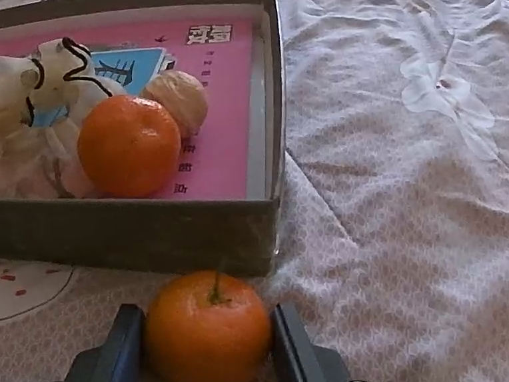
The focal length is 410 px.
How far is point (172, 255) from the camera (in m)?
0.142
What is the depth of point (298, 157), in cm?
19.0
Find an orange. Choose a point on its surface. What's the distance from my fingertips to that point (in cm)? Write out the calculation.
Where the fingertips would meet: at (212, 323), depth: about 12.9 cm
Orange: at (207, 335), depth: about 10.6 cm
Forward = object depth - fingertip depth = 10.6 - 12.9 = -2.3 cm
Right of the fingertips: about -0.2 cm
Down from the fingertips: about -0.3 cm
Straight-line distance = sqrt(forward^2 + right^2 + down^2) = sqrt((-2.3)^2 + (-0.2)^2 + (-0.3)^2) = 2.3 cm
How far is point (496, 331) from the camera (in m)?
0.118
